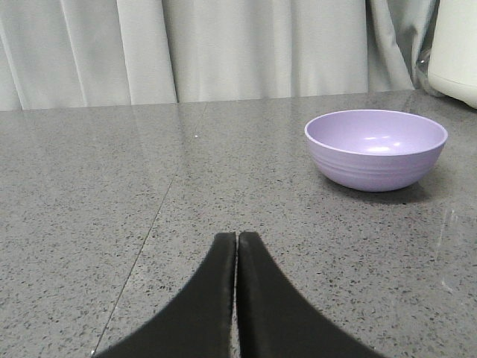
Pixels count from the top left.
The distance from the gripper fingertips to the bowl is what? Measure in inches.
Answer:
10.0
